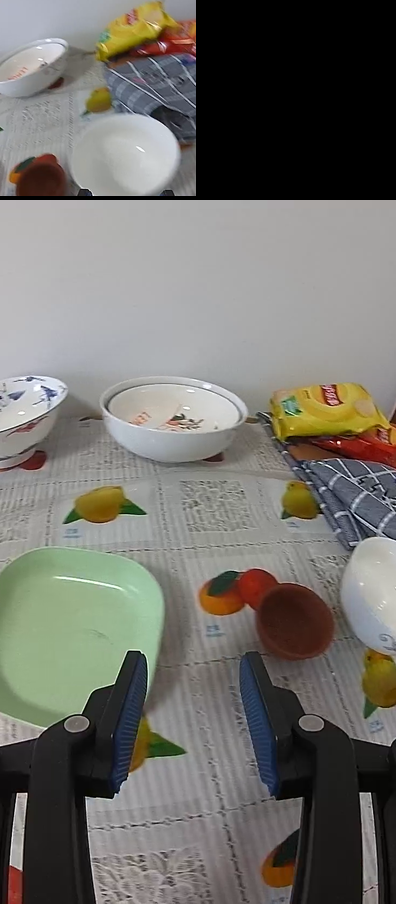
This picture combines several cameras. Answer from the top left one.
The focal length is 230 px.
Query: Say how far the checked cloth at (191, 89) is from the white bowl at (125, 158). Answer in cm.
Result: About 16.8 centimeters
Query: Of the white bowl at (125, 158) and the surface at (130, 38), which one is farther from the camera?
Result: The surface at (130, 38)
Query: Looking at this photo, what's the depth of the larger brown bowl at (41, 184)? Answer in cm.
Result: About 28.9 centimeters
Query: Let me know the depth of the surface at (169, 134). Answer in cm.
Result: About 25.5 centimeters
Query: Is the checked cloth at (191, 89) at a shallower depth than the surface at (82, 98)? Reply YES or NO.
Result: YES
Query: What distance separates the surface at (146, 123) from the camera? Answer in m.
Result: About 0.280 meters
